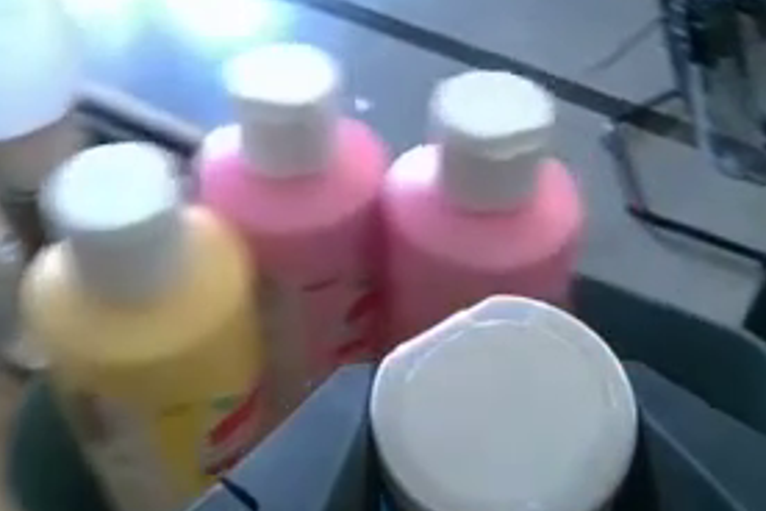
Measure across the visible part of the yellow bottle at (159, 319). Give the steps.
Physical size ≈ 5.1 cm
Edges: (47, 376), (253, 273)
Apparent size = √((253 − 47)² + (376 − 273)²) = 230 px
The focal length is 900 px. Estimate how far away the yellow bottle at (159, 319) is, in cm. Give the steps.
Depth = focal length × physical size ÷ apparent size = 900 × 5.1 ÷ 230 = 20.0 cm
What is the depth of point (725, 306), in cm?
148.5
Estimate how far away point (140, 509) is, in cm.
23.4
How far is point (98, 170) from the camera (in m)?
0.186
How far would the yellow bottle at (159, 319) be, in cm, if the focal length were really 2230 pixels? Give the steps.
Depth = focal length × physical size ÷ apparent size = 2230 × 5.1 ÷ 230 = 49.4 cm
